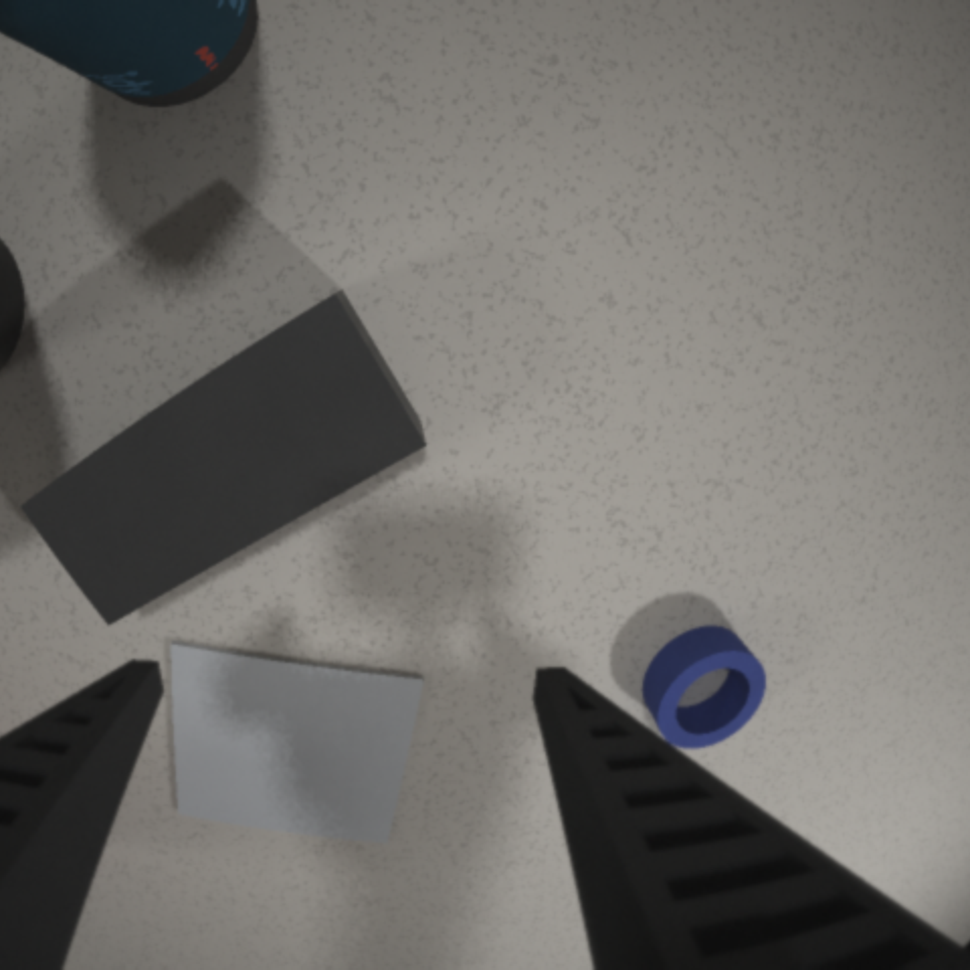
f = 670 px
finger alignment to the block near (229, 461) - Left: 38 mm, up: 13 mm.
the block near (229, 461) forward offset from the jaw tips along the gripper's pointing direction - 87 mm.
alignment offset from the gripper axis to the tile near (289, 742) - Left: 33 mm, down: 110 mm.
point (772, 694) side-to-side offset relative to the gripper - Right: 174 mm.
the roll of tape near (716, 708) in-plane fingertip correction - Right: 140 mm, down: 98 mm.
